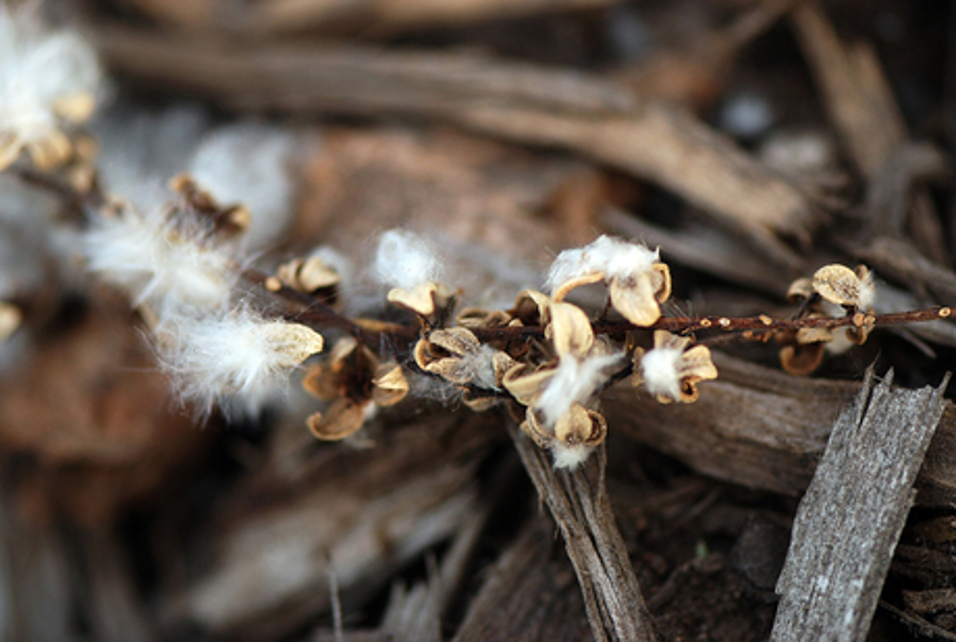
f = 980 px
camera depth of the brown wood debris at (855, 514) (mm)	80
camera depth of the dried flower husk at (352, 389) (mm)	90
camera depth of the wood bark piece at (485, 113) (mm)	128
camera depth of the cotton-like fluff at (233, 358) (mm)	87
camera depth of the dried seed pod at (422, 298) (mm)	83
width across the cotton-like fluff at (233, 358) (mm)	9
